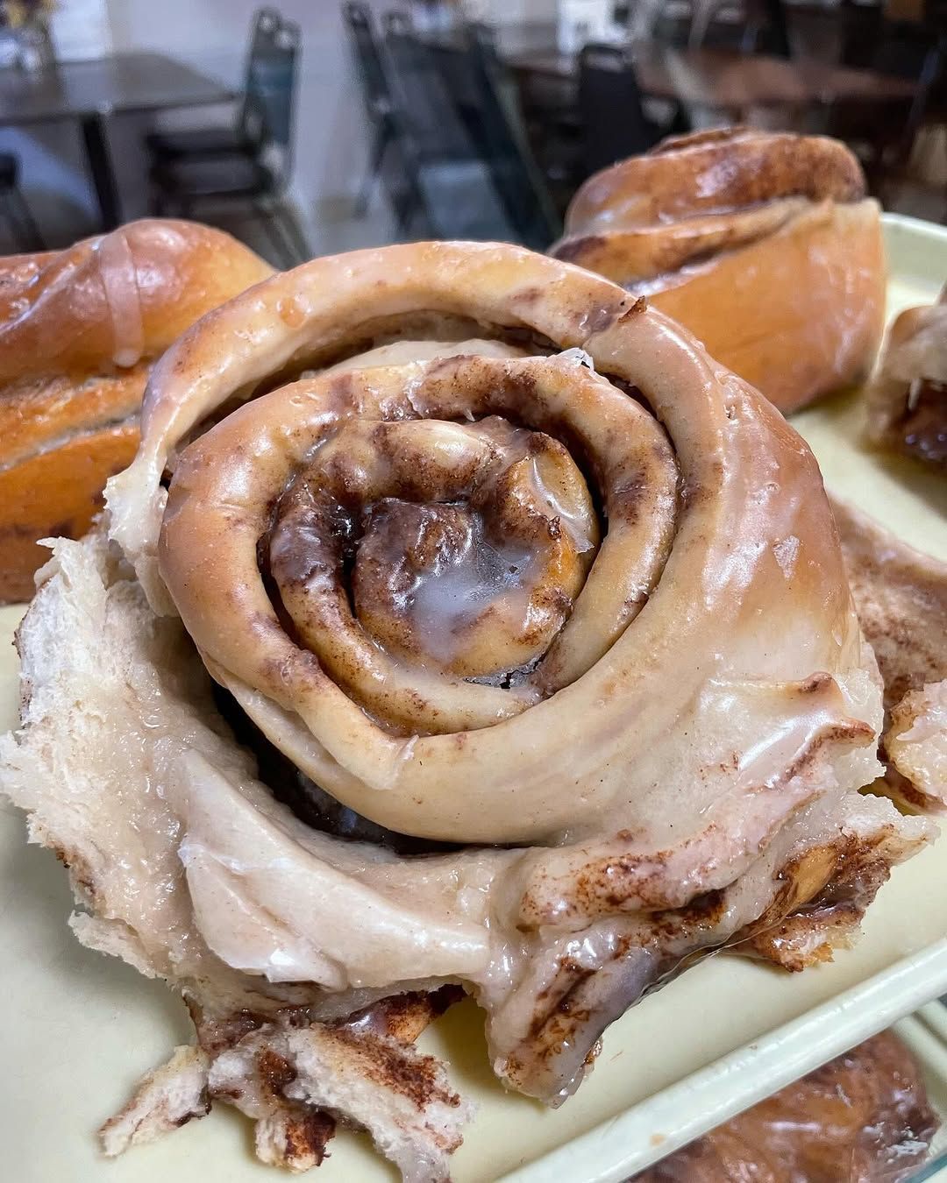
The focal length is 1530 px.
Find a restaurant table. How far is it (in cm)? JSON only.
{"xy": [731, 78], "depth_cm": 421.1}
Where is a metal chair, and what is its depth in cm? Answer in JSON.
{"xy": [264, 156], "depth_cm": 471.7}
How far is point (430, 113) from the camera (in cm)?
470.9
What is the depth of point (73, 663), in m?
1.894
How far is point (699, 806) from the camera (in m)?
1.754
